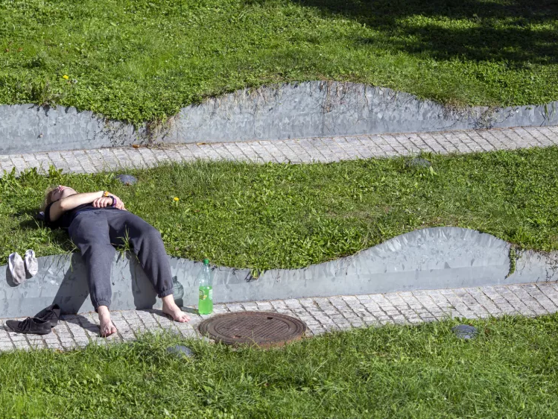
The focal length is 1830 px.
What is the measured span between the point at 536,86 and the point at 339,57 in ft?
8.89

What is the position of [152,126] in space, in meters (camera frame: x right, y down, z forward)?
(-1.51, -0.99, 21.76)

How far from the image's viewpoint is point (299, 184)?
1874cm

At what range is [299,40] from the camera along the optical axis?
86.5 ft

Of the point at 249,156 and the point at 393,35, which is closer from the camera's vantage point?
the point at 249,156

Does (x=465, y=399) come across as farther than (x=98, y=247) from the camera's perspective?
No

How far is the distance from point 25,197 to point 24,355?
4626 mm

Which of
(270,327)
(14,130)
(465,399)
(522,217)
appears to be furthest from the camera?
(14,130)

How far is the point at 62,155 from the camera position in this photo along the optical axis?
21229 millimetres

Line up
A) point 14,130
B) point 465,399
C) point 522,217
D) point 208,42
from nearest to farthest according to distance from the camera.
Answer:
1. point 465,399
2. point 522,217
3. point 14,130
4. point 208,42

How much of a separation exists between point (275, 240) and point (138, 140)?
6.23 m

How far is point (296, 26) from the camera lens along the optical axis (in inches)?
1080

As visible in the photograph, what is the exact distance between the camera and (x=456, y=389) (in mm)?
11801

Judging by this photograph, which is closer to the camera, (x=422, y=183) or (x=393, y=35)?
(x=422, y=183)

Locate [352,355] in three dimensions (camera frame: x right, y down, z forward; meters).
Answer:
(0.53, 1.04, 13.08)

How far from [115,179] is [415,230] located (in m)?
3.79

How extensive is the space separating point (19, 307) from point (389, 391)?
12.9 feet

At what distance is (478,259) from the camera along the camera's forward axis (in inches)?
648

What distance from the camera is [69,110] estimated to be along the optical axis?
2135cm

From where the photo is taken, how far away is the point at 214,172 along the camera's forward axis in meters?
19.1

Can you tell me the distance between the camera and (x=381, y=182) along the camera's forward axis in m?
18.9

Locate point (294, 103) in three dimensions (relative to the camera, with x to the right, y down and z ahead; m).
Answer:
(0.20, -1.33, 22.90)

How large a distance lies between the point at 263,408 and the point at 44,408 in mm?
1369
